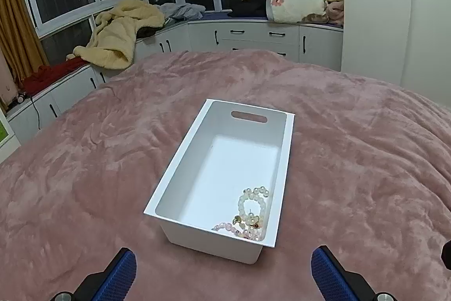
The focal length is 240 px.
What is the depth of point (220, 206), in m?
0.446
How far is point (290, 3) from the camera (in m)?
1.299
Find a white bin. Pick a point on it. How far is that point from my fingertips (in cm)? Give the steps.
Where the fingertips would meet: pixel (221, 247), depth ≈ 13.1 cm
White bin: pixel (219, 181), depth ≈ 48.2 cm
Forward = object depth − fingertip depth = 48.2 − 13.1 = 35.1 cm
Right of the fingertips ≈ -0.4 cm
Down from the fingertips ≈ -4.1 cm
Total distance = √(forward² + right² + down²) = √(35.1² + (-0.4)² + (-4.1)²) = 35.3 cm
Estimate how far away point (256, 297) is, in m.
0.333
